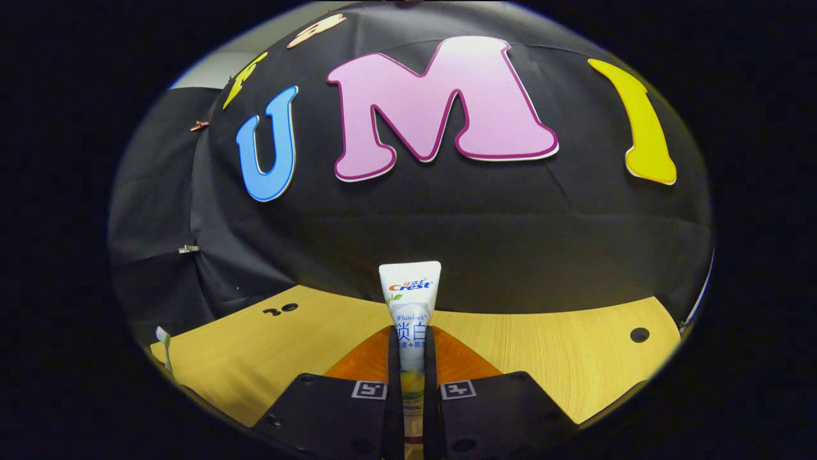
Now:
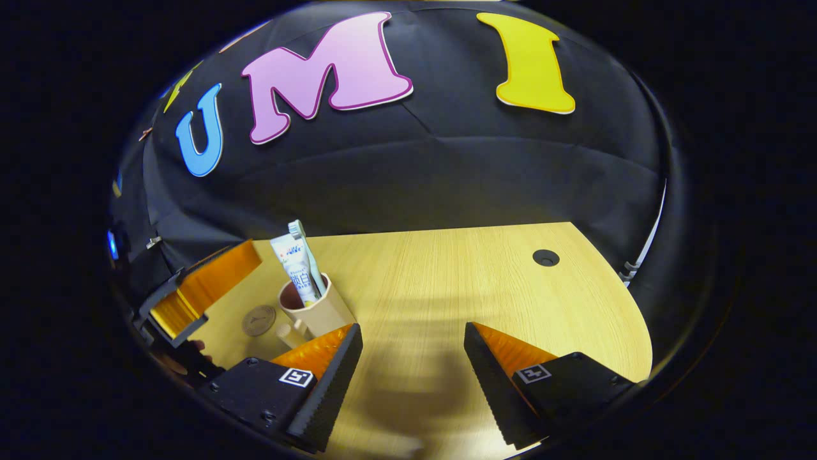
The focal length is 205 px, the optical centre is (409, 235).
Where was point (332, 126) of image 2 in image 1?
[453, 178]
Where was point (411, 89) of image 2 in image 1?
[556, 147]
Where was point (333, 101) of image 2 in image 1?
[461, 143]
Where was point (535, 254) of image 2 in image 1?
[632, 333]
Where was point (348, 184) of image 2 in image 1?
[458, 256]
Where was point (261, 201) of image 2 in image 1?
[331, 251]
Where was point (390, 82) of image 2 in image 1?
[533, 133]
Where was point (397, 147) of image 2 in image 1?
[532, 219]
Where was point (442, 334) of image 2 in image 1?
hidden
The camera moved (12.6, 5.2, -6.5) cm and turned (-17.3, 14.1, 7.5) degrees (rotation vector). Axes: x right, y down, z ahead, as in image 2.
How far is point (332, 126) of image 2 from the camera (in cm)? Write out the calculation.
In image 1: (453, 178)
Lens distortion: too large to triangulate
Estimated depth ≈ 31.4 cm
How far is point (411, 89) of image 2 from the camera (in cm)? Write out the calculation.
In image 1: (556, 147)
Lens distortion: too large to triangulate
Estimated depth ≈ 26.0 cm
